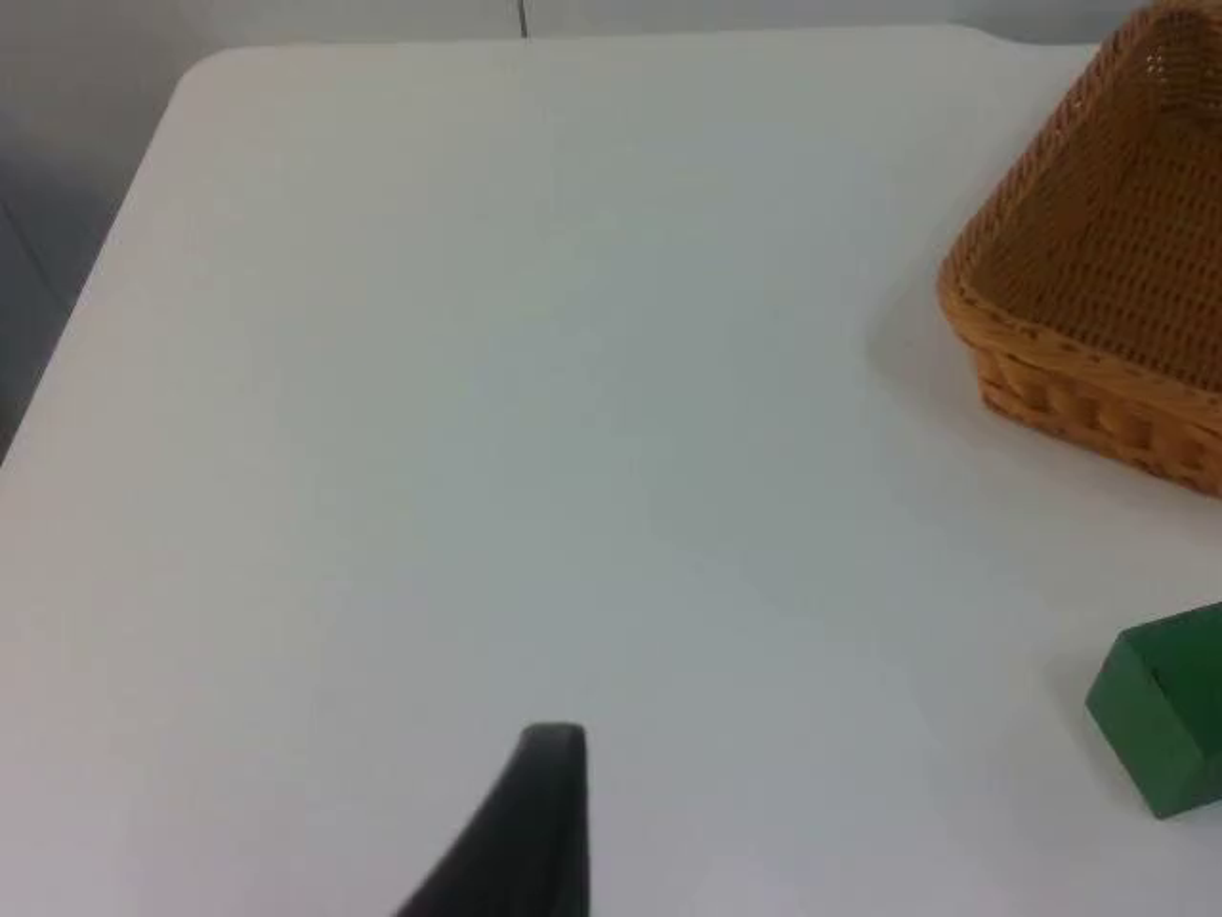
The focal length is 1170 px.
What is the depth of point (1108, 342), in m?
0.531
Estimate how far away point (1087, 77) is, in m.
0.572
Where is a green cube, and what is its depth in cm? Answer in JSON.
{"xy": [1165, 705], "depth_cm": 37.7}
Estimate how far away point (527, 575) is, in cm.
47.8
